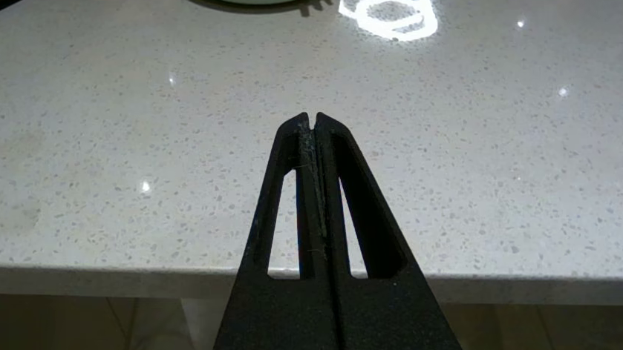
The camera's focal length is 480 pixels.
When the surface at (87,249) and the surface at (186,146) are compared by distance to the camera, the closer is the surface at (87,249).
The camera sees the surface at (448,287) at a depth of 304 mm.
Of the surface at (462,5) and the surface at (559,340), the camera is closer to the surface at (462,5).
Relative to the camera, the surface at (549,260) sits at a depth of 312 mm.
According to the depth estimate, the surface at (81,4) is 459 mm from the camera.
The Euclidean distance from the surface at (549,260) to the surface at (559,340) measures 1068 mm.
